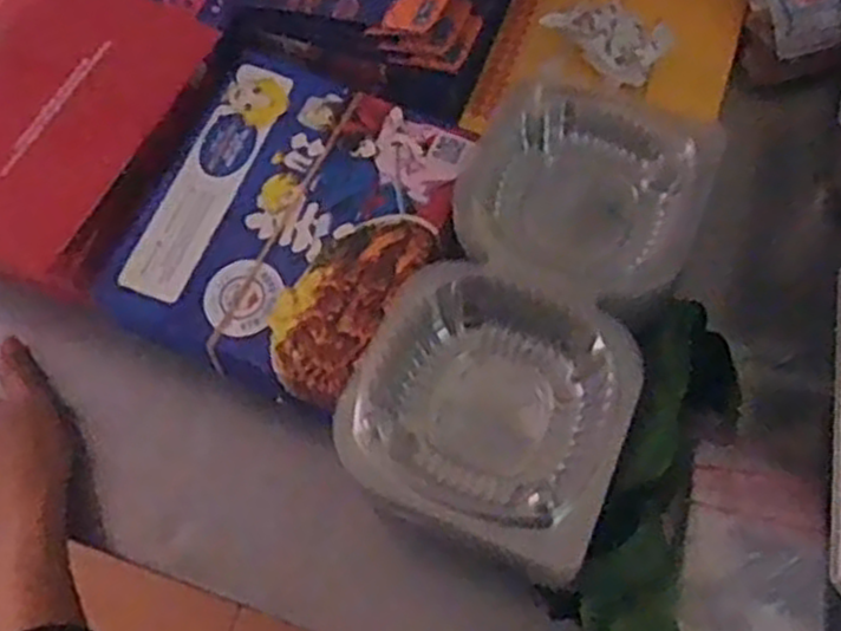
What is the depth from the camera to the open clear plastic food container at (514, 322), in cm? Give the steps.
Edge pixels: (601, 90), (442, 535)
Physical size across the line of sight: about 24.6 cm
Apparent size = sqrt((601 - 442)^2 + (535 - 90)^2) = 473 px
Focal length: about 880 px
Distance from the camera = focal length * physical size / apparent size = 880 * 24.6 / 473 = 45.8 cm
